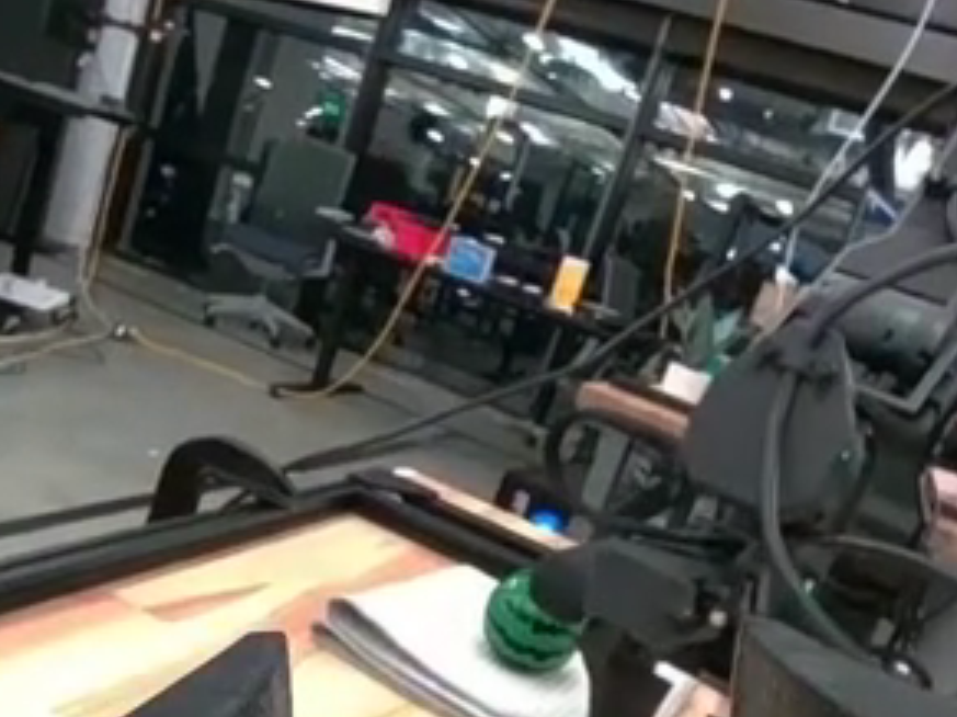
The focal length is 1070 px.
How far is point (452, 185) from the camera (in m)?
4.728
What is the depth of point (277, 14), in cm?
487.4
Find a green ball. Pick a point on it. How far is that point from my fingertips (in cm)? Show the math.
Where the fingertips would meet: pixel (507, 673), depth ~ 11.0 cm
Green ball: pixel (534, 646), depth ~ 62.1 cm
Ahead = object depth - fingertip depth = 62.1 - 11.0 = 51.1 cm
Right of the fingertips ~ 6.3 cm
Down from the fingertips ~ 7.3 cm
Straight-line distance = sqrt(ahead**2 + right**2 + down**2) = sqrt(51.1**2 + 6.3**2 + 7.3**2) = 52.0 cm
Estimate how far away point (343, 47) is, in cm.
481.6
